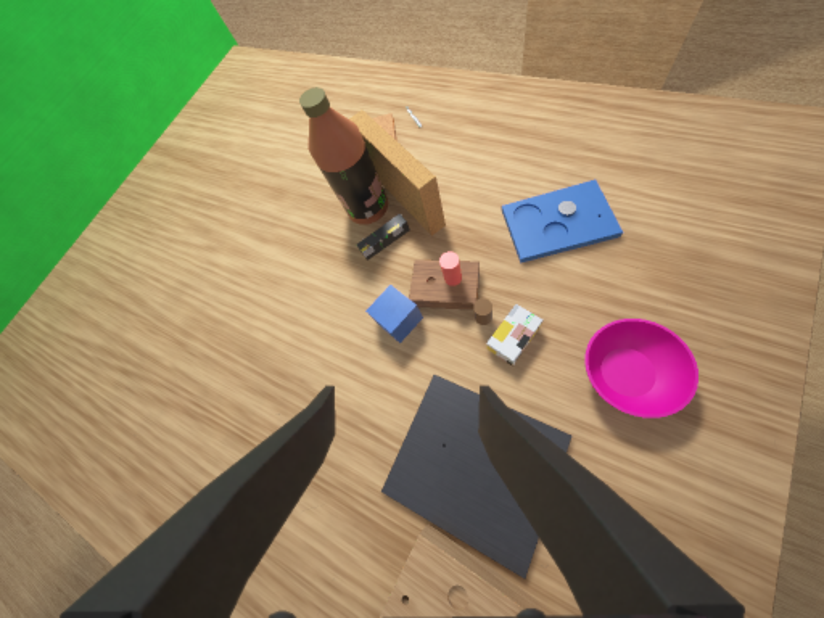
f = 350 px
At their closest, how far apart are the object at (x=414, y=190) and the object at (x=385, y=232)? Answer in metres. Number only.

0.017

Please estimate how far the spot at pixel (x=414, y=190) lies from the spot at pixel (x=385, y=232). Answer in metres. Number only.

0.085

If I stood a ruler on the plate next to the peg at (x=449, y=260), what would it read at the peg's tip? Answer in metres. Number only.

0.046

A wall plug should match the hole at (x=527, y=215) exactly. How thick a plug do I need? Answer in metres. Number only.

0.037

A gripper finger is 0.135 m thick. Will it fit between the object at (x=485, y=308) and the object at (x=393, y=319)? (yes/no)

No.

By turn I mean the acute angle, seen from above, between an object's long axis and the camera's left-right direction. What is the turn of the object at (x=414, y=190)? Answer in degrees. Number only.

54

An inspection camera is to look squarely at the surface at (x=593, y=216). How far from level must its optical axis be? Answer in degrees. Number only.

90

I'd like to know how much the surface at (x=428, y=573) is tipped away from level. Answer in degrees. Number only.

0

